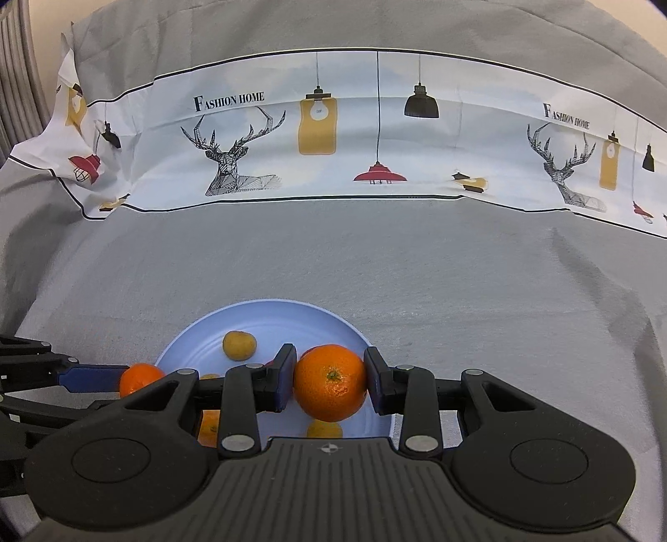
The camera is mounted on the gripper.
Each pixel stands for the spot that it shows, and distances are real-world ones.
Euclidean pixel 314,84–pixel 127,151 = 386mm
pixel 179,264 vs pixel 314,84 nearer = pixel 179,264
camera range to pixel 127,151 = 486mm
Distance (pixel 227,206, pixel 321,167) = 165mm
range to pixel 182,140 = 496mm
